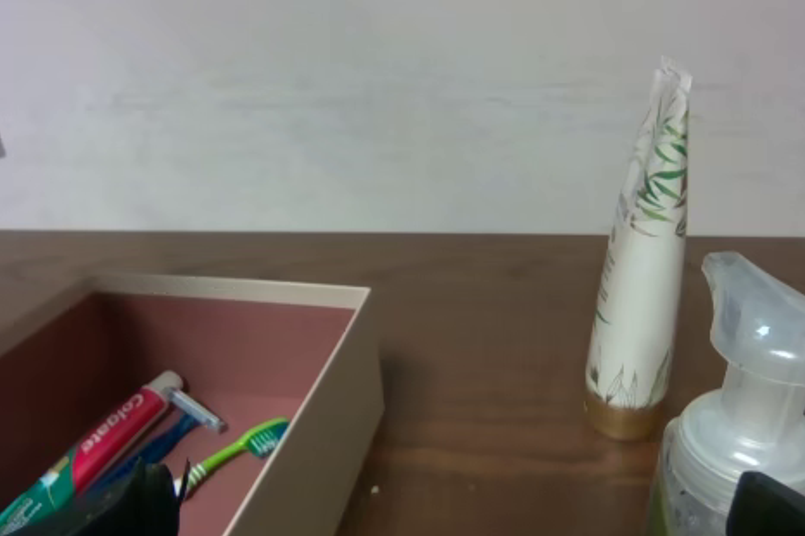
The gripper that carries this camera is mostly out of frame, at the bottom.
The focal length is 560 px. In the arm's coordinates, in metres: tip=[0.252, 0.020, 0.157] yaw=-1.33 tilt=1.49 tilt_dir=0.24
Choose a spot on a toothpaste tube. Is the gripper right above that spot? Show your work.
Toothpaste tube: at (85, 460)
Where the gripper would land: below the image
Offset right in the image ≈ -0.215 m
Offset up in the image ≈ 0.164 m
Image right, in the arm's axes = (cos(yaw), sin(yaw)) = (cos(-1.33), sin(-1.33)) = (0.238, -0.971)
Image up, in the arm's axes = (-sin(yaw), cos(yaw)) = (0.971, 0.238)
Move = offset right * image right + offset up * image up = -0.215 * (0.238, -0.971) + 0.164 * (0.971, 0.238) = (0.108, 0.248) m
Goal = tip + move = (0.252, 0.020) + (0.108, 0.248) = (0.360, 0.268) m
Distance to move = sqrt(0.108^2 + 0.248^2) = 0.270 m
Lined up (within 0.02 m)? 0.270 >= 0.02, so no
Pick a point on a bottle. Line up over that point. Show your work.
Bottle: at (741, 431)
Where the gripper would land: below the image
Offset right in the image ≈ 0.081 m
Offset up in the image ≈ 0.057 m
Image right, in the arm's axes = (cos(yaw), sin(yaw)) = (cos(-1.33), sin(-1.33)) = (0.238, -0.971)
Image up, in the arm's axes = (-sin(yaw), cos(yaw)) = (0.971, 0.238)
Move = offset right * image right + offset up * image up = 0.081 * (0.238, -0.971) + 0.057 * (0.971, 0.238) = (0.075, -0.065) m
Goal = tip + move = (0.252, 0.020) + (0.075, -0.065) = (0.327, -0.045) m
Distance to move = sqrt(0.075^2 + (-0.065)^2) = 0.099 m
Lined up already (within 0.02 m)? 0.099 >= 0.02, so no
